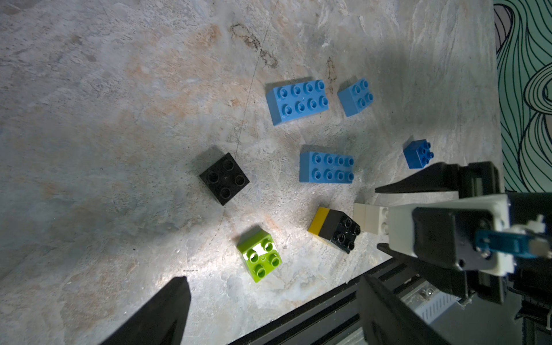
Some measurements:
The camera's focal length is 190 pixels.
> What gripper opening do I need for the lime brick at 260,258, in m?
About 0.031 m.
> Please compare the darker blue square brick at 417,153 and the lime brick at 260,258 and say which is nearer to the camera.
The lime brick is nearer the lens.
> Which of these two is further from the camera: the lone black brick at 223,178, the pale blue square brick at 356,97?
Farther: the pale blue square brick
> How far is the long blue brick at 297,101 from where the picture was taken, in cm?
Looks like 20.0 cm.
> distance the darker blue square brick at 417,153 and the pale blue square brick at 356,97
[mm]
I'd say 143 mm.
